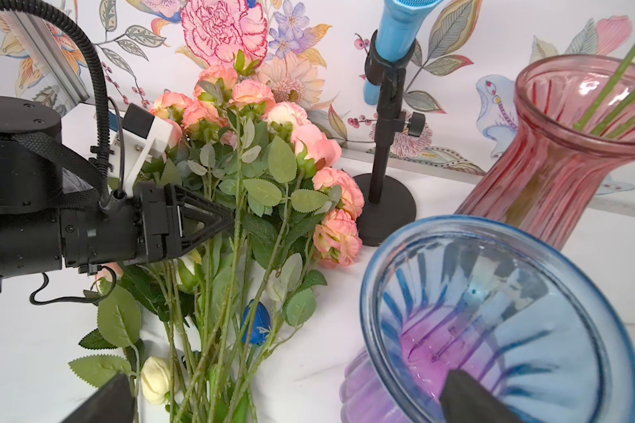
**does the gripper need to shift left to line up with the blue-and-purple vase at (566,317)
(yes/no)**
No

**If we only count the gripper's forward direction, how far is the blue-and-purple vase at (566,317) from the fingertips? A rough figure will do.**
About 4 cm

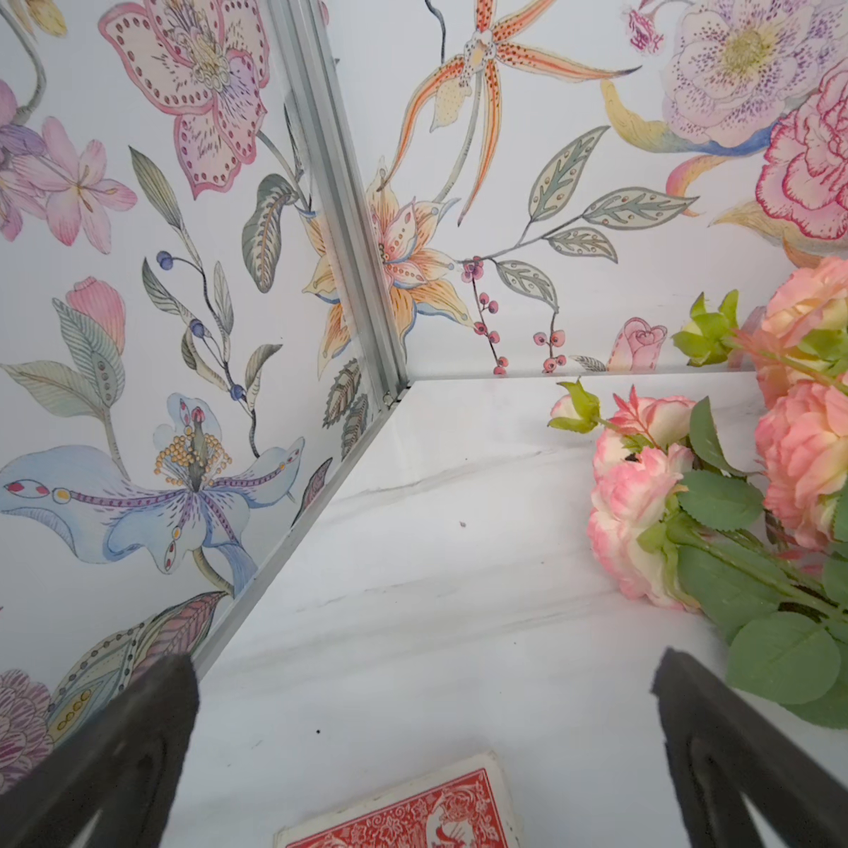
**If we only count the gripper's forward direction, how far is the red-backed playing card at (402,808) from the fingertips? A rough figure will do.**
About 3 cm

